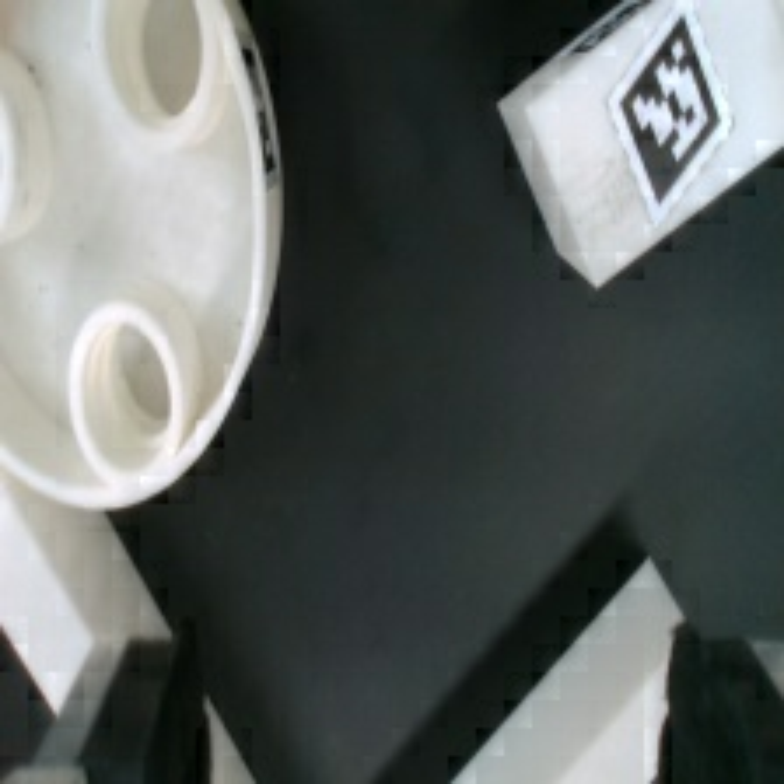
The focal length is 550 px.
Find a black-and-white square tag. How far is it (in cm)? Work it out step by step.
Position in the image: (670, 113)
Opposite edges: (622, 132), (724, 96)
Span in pixels = √((724 − 622)² + (132 − 96)²) = 108 px
Actual span ≈ 2.8 cm
Depth = focal length × actual span ÷ span in pixels = 550 × 2.8 ÷ 108 = 14.3 cm
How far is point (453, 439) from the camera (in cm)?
19.9
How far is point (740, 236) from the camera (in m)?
0.19
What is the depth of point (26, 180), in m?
0.15
